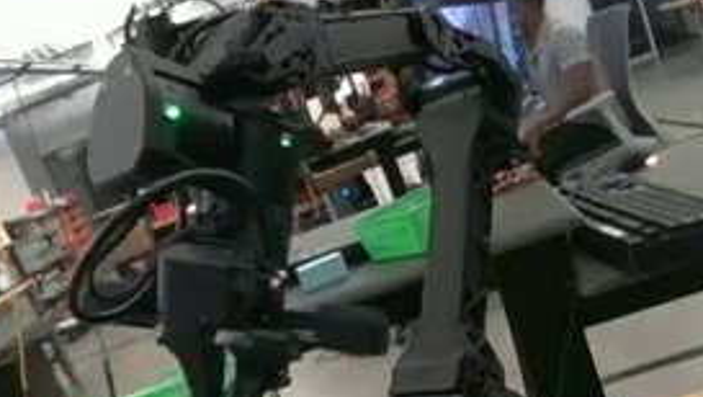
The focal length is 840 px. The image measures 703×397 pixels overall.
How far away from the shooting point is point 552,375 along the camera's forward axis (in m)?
1.016

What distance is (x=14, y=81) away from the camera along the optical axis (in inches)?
193.26

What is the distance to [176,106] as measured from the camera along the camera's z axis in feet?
1.515

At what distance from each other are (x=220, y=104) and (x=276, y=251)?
9.3 cm

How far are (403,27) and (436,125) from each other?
0.108m

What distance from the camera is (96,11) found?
4.624 metres

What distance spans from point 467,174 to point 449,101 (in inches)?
2.62

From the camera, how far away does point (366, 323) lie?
1.545ft

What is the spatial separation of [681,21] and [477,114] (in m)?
4.488

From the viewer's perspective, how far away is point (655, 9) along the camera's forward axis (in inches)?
187.64

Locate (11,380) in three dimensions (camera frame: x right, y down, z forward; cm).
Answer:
(-163.5, 86.4, 379.6)

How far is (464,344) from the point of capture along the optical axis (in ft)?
2.008

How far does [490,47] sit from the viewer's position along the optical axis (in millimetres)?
682

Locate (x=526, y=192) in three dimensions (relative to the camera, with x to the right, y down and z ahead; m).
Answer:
(0.237, -0.005, 1.186)

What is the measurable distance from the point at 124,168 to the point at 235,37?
111 millimetres

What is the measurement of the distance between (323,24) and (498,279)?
20.96 inches

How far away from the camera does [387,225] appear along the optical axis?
1.074 m

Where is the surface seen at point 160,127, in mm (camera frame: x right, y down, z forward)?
(-104, -38, 452)
